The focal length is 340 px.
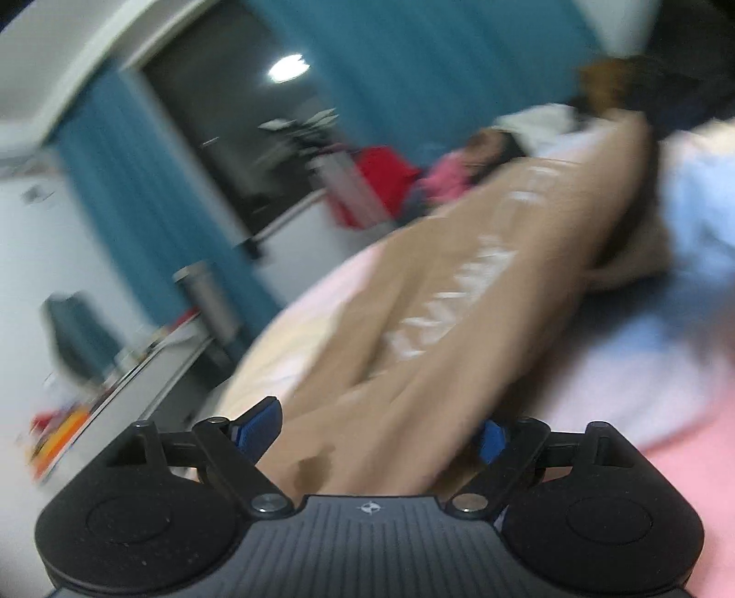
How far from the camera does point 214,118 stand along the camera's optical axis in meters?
1.512

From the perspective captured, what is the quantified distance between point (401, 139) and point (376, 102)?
0.207 m

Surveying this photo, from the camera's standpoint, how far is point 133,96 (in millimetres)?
1218

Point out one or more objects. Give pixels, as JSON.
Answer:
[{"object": "bed cover", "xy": [643, 368]}]

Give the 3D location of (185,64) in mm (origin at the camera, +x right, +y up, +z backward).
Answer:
(-1072, 1474, -1343)

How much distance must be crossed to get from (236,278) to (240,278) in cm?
2.4

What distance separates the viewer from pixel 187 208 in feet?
4.796

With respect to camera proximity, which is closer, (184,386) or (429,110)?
(429,110)

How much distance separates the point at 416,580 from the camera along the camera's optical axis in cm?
4.3

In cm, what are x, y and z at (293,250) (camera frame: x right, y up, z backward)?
(-38.7, 34.5, -165.5)

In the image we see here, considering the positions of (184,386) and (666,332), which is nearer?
(666,332)

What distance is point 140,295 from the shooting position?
5.319ft

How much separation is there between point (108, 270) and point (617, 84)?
2.774 m

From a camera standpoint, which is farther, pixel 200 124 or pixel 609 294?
pixel 200 124

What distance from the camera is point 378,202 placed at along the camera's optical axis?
1.223 metres

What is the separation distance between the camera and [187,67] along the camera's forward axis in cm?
135.4

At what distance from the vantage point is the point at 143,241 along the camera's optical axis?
1524 mm

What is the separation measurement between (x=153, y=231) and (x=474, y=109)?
171.8cm
